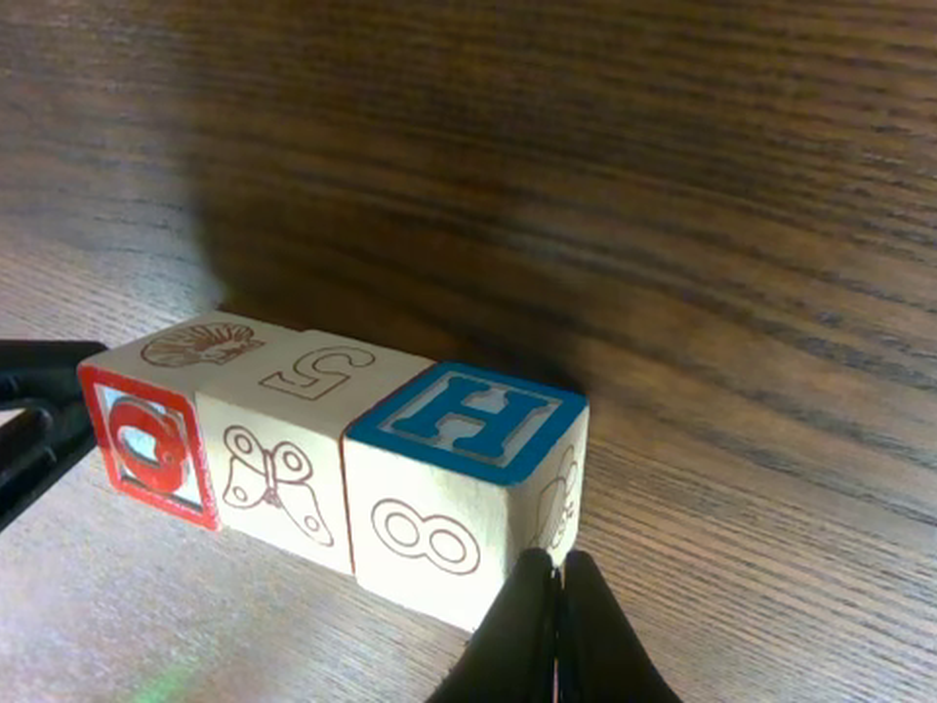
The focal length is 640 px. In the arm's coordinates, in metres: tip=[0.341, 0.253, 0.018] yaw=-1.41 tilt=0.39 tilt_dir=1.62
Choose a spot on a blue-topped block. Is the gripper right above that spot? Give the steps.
Blue-topped block: at (465, 454)
Spot straight below the gripper: (606, 489)
Gap right in the picture ~ -0.014 m
Gap up in the picture ~ 0.019 m
Picture right, in the arm's axes = (cos(yaw), sin(yaw)) = (cos(-1.41), sin(-1.41)) = (0.160, -0.987)
Picture up, in the arm's axes = (-sin(yaw), cos(yaw)) = (0.987, 0.160)
Move = gap right * picture right + gap up * picture up = -0.014 * (0.160, -0.987) + 0.019 * (0.987, 0.160) = (0.017, 0.017) m
Target = tip + move = (0.341, 0.253) + (0.017, 0.017) = (0.358, 0.270) m
Distance to move = sqrt(0.017**2 + 0.017**2) = 0.024 m
Lined up (within 0.02 m)? 0.024 >= 0.02, so no
